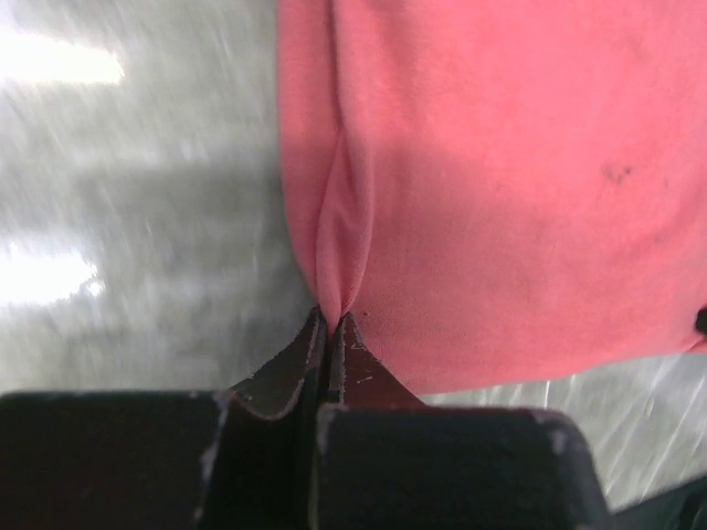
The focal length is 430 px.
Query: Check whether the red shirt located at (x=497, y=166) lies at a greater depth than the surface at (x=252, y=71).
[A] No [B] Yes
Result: [B] Yes
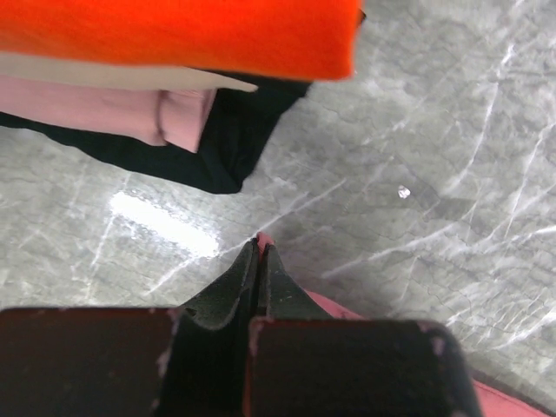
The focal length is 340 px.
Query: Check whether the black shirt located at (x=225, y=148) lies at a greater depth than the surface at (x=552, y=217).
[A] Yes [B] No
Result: [B] No
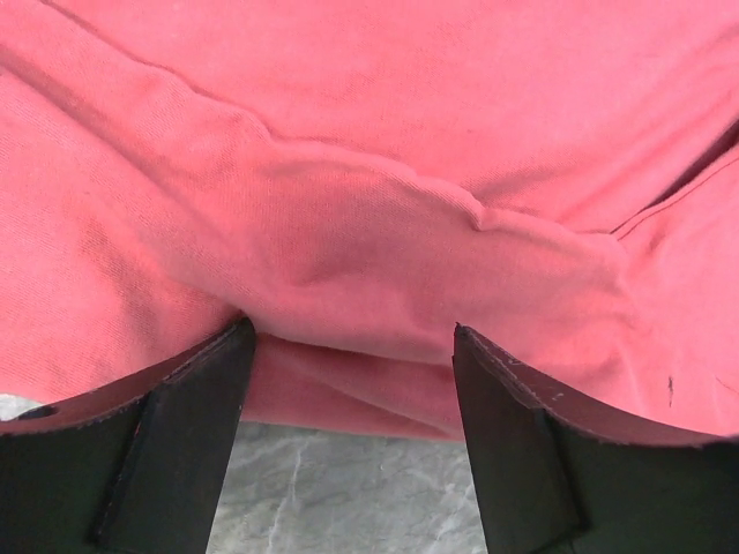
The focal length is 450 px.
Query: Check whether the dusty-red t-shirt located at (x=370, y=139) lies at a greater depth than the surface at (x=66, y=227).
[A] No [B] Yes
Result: [B] Yes
